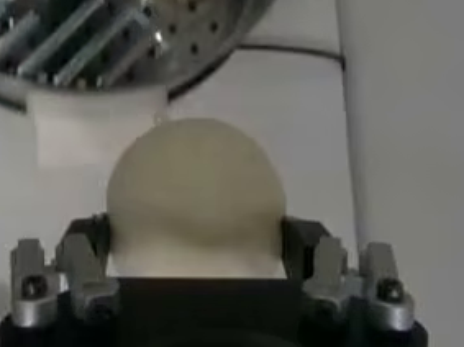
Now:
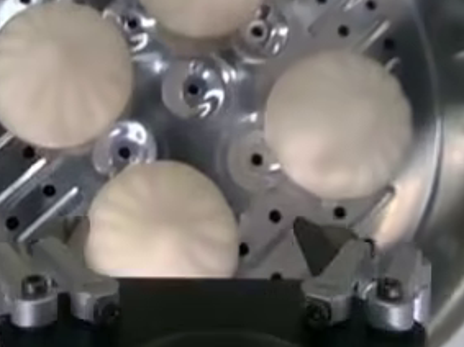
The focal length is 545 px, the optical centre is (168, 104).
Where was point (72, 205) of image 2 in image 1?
[0, 15]
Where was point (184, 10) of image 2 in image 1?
out of view
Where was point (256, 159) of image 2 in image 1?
out of view
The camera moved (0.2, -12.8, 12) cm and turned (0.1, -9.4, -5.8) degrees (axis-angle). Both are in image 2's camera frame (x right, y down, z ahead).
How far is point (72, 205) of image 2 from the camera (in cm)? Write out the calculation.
In image 1: (0, 15)
Lens distortion: small
Without the rotation = (0, 15) rotated by (-0.1, 9.4, 5.8) degrees = (103, 7)
Disparity in y = 7 - 205 = -198 px
Pixels from centre = 7 - 104 = -97 px
Depth = (focal length * move down - pixels from centre * move ahead) / disparity = (545 * (-12.8) - (-97) * 12) / (-198) = (-6976 - (-1164)) / (-198) = -5812 / (-198) = 29.4 cm
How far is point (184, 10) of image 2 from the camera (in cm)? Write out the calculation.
In image 1: out of view, so can't triangulate
Estimated depth: about 29.7 cm
